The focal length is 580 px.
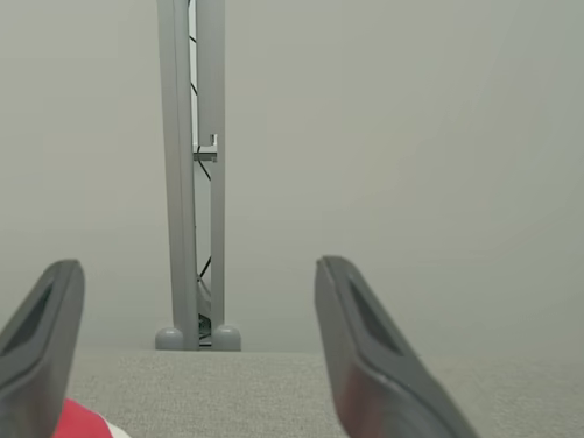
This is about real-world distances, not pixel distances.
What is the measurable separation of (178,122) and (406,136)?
27.3cm

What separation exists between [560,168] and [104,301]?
23.21 inches

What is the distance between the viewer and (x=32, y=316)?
0.086 meters

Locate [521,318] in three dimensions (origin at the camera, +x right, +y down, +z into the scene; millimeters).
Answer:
(295, 130, 808)

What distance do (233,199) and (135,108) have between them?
0.166m

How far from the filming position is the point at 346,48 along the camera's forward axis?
68.3cm

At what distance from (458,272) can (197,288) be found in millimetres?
338

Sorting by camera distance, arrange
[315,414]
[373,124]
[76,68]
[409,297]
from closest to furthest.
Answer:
[315,414] < [76,68] < [373,124] < [409,297]

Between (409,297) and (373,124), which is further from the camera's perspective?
(409,297)

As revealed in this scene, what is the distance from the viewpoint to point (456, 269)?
779 mm

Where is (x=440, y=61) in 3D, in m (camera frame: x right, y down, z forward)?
(0.166, -0.181, 0.698)

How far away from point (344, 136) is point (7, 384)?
2.170ft

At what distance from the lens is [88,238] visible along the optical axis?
710 millimetres

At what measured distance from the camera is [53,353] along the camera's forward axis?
80 mm

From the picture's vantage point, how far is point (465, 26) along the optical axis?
68.8cm

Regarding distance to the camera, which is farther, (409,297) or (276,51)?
(409,297)

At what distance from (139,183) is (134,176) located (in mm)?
11

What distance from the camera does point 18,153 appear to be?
66.6cm

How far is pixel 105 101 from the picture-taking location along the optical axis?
0.665 meters

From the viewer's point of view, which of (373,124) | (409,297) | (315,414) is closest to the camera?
(315,414)

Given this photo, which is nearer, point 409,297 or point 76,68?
point 76,68

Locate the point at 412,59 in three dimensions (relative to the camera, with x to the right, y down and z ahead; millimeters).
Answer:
(134, -183, 694)

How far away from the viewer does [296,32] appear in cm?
67.3
